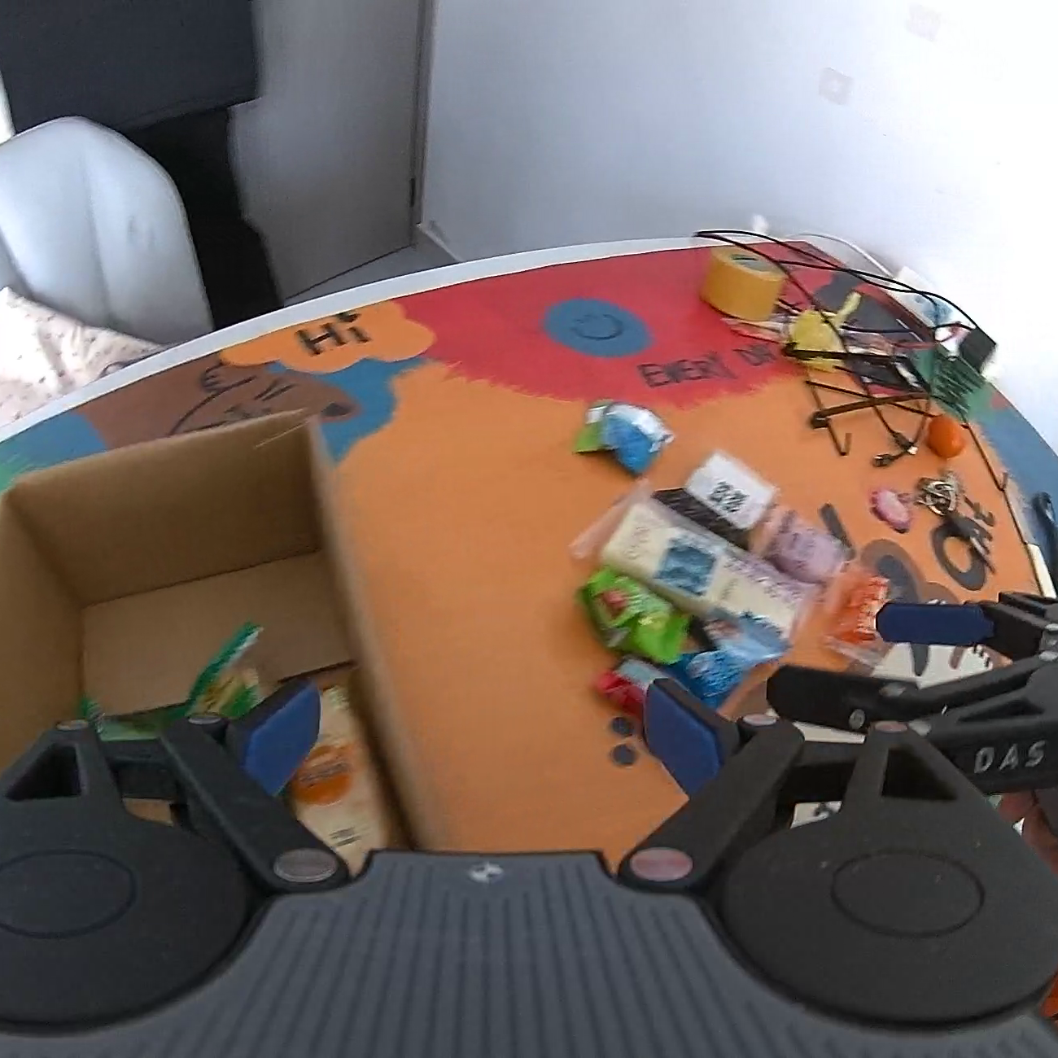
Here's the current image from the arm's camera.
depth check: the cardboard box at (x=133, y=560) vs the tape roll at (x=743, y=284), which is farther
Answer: tape roll
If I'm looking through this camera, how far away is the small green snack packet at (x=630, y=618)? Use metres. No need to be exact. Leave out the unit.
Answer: 0.30
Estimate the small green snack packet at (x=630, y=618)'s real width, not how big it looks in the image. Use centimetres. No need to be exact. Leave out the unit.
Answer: 4
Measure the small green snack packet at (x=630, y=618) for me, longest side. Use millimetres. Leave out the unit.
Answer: 62
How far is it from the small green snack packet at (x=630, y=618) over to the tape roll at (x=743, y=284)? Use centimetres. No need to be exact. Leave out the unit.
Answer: 41
